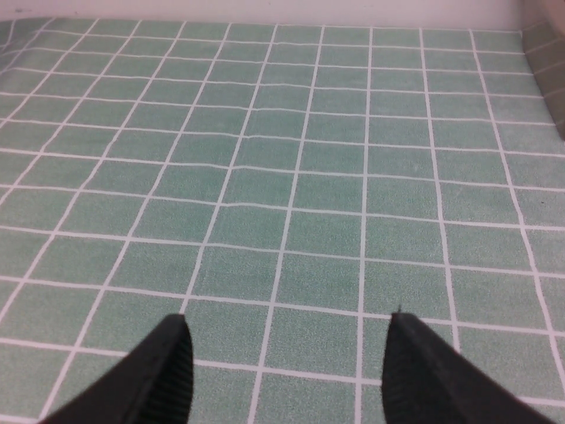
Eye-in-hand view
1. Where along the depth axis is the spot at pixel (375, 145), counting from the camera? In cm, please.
It's roughly 39.8 cm from the lens.
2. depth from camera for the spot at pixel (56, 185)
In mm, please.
The spot at pixel (56, 185) sits about 367 mm away.
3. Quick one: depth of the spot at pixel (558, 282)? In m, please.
About 0.299 m from the camera.
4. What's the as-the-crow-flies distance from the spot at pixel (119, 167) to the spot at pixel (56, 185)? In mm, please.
About 43 mm.
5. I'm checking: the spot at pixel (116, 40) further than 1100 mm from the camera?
no
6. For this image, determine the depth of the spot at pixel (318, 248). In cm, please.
32.1 cm, roughly.
